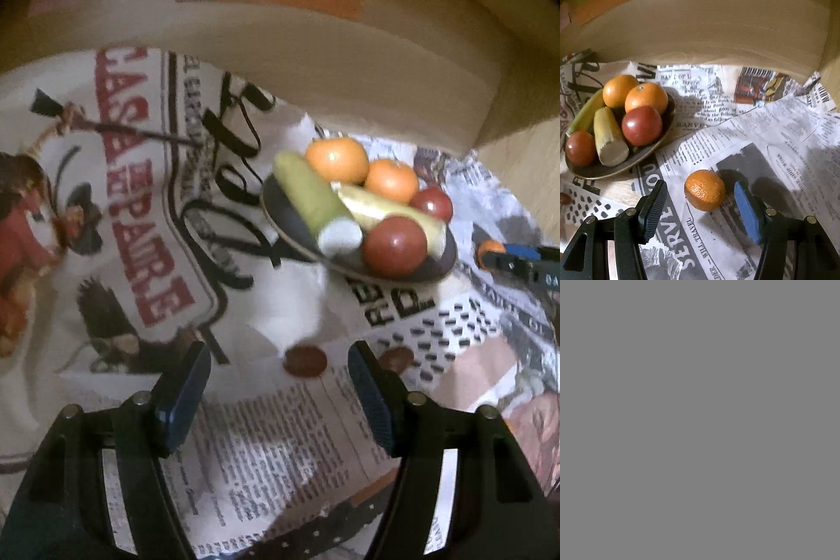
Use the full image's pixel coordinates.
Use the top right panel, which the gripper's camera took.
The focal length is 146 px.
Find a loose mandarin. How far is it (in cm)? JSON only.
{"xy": [704, 190], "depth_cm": 11.3}
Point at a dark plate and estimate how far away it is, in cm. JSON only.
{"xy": [635, 156], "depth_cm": 15.1}
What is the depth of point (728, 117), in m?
0.207
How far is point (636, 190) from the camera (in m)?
0.144
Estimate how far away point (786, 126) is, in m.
0.192
